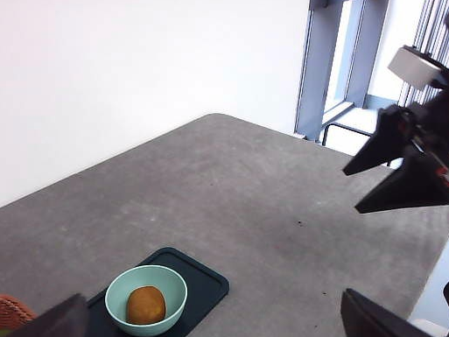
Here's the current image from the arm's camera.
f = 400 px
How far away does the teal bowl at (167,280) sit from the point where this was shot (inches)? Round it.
25 in
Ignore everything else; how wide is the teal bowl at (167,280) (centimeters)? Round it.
12 cm
